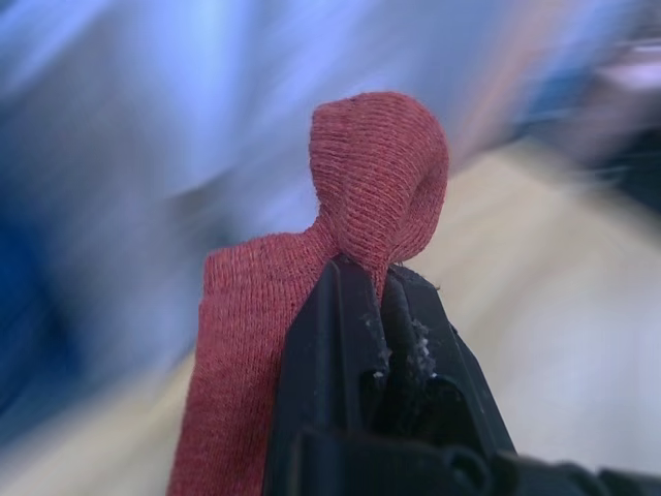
Estimate how far from the lens pixel (480, 305) is.
(a) 35.4 inches
(b) 20.1 inches
(c) 11.4 inches
(d) 6.5 inches
Answer:
c
Quick check: how far is pixel (324, 122) from pixel (226, 323)?
(a) 1.0 inches
(b) 2.2 inches
Answer:
b
how far away is the rust-red sock at pixel (377, 177) from the camera in this shot
(a) 3.5 inches
(b) 2.3 inches
(c) 1.5 inches
(d) 0.9 inches
Answer:
a
what is distance of pixel (320, 262) to the camera
(a) 8.2 inches
(b) 3.8 inches
Answer:
b
Which is closest to the camera between pixel (402, 390) and pixel (382, 121)?
(a) pixel (402, 390)
(b) pixel (382, 121)
Answer:
a
Find the distance between pixel (324, 122) and the camera.
(a) 5.8 inches
(b) 8.3 inches
(c) 11.8 inches
(d) 4.1 inches
Answer:
d
From where the camera stands, is pixel (385, 367) or pixel (226, 323) closer?
(a) pixel (226, 323)
(b) pixel (385, 367)
Answer:
b
